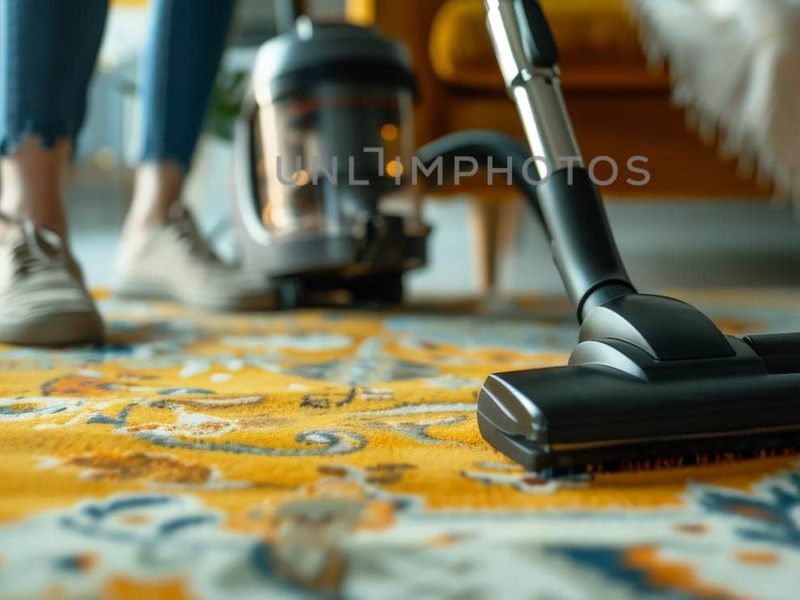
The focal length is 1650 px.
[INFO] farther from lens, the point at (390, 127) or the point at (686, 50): The point at (686, 50).
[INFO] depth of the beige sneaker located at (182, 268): 186 cm.
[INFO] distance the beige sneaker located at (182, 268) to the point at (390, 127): 28 cm.
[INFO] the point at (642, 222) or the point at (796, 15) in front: The point at (796, 15).
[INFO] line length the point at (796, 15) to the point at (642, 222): 101 cm.
